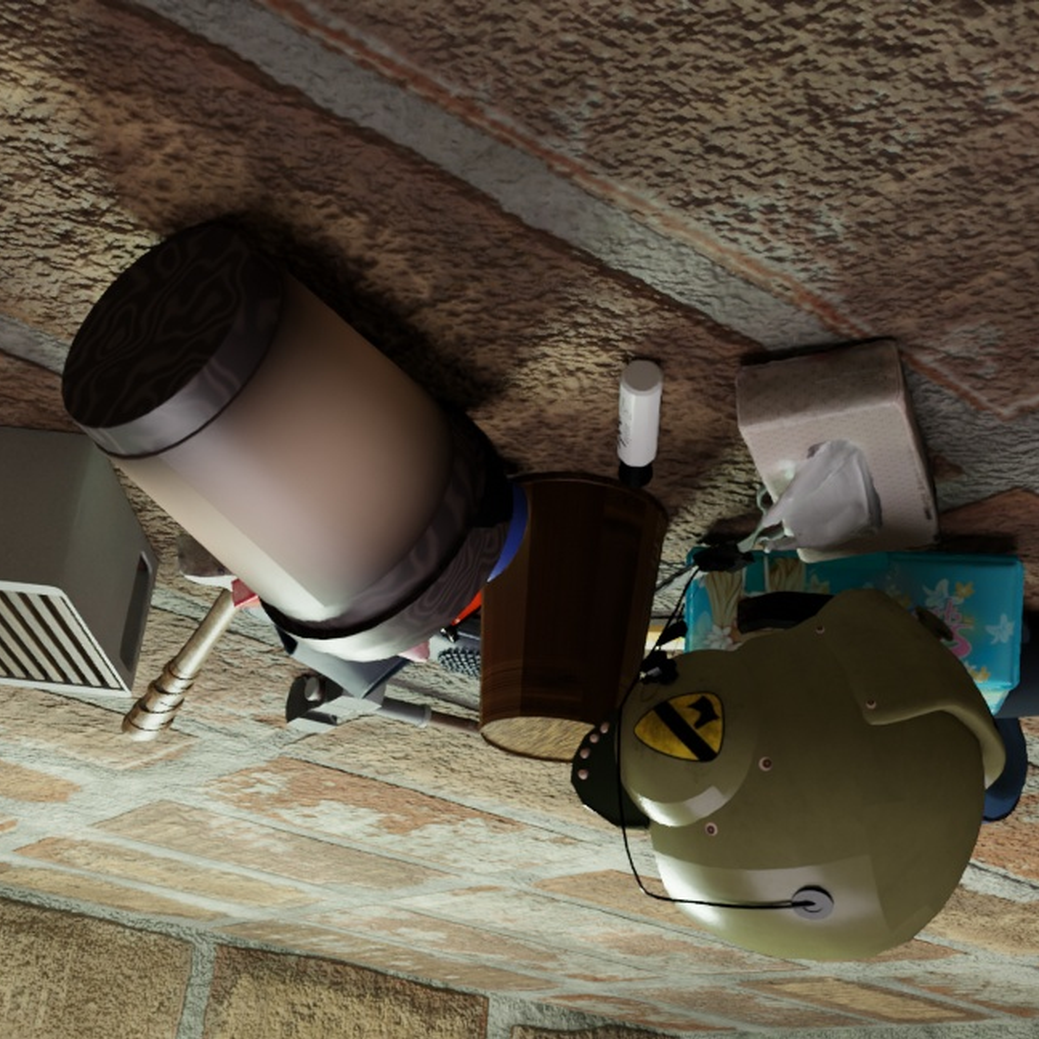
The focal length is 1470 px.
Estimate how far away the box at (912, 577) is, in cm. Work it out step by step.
Endpoints: (688, 592), (1024, 637)
True size: about 24.2 cm
Apparent size = sqrt((1024 - 688)^2 + (637 - 592)^2) = 339 px
Distance = focal length * true size / apparent size = 1470 * 24.2 / 339 = 104.9 cm
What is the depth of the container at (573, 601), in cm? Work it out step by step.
Endpoints: (593, 476), (540, 760)
True size: about 19.9 cm
Apparent size = sqrt((593 - 540)^2 + (760 - 476)^2) = 289 px
Distance = focal length * true size / apparent size = 1470 * 19.9 / 289 = 101.2 cm
